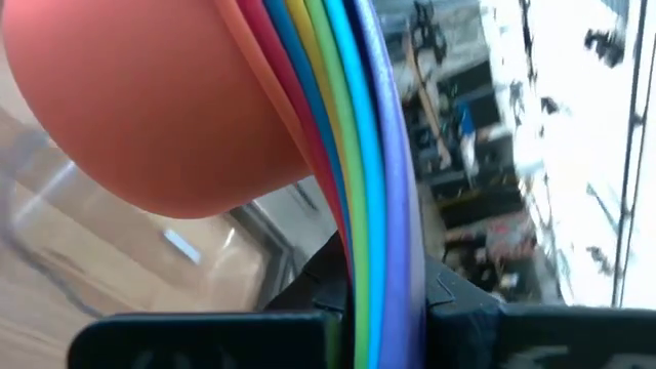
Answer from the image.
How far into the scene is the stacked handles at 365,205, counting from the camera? About 6.8 cm.
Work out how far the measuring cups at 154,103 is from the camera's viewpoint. About 7.2 cm.
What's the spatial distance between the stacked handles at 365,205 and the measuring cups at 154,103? About 5.1 cm.
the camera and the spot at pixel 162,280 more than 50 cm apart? No.
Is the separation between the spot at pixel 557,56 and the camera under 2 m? No.
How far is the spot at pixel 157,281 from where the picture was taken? About 25.6 cm.
